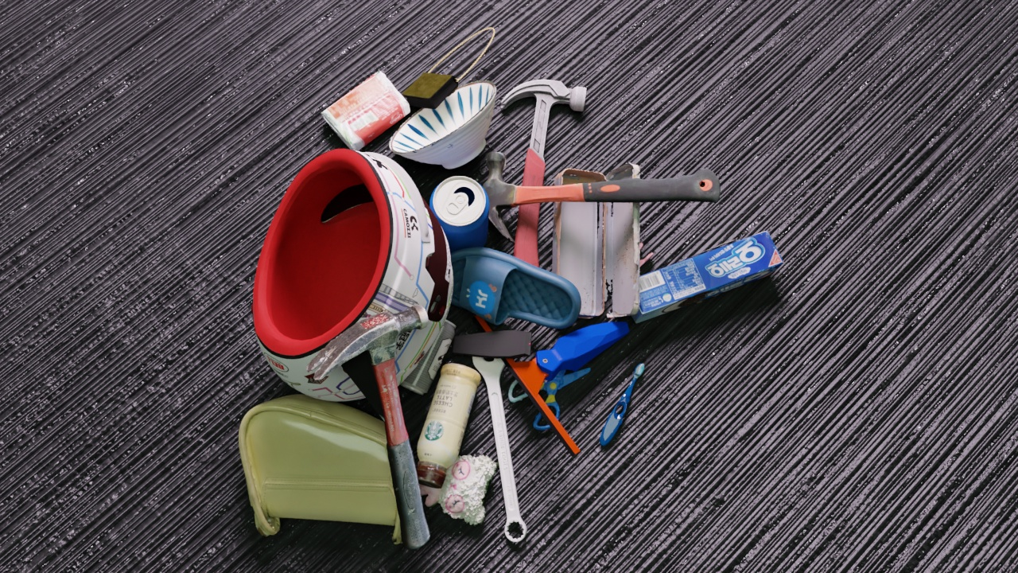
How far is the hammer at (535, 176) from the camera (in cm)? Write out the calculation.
Edge pixels: (564, 84), (514, 255)
Actual size across the line of sight ≈ 26.8 cm
Size in pixels = √((564 - 514)² + (255 - 84)²) = 178 px
Focal length ≈ 730 px
Distance from the camera = focal length · actual size / size in pixels = 730 · 26.8 / 178 = 109.9 cm
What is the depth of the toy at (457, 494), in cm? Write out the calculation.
Edge pixels: (481, 455), (457, 519)
Actual size across the line of sight ≈ 9.2 cm
Size in pixels = √((481 - 457)² + (519 - 455)²) = 68 px
Distance from the camera = focal length · actual size / size in pixels = 730 · 9.2 / 68 = 98.8 cm
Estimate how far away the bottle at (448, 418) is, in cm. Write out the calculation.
Edge pixels: (465, 365), (426, 486)
Actual size across the line of sight ≈ 17.1 cm
Size in pixels = √((465 - 426)² + (486 - 365)²) = 127 px
Distance from the camera = focal length · actual size / size in pixels = 730 · 17.1 / 127 = 98.3 cm
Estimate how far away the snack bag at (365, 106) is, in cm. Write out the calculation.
Edge pixels: (336, 133), (397, 89)
Actual size across the line of sight ≈ 11.4 cm
Size in pixels = √((397 - 336)² + (133 - 89)²) = 75 px
Distance from the camera = focal length · actual size / size in pixels = 730 · 11.4 / 75 = 111.0 cm
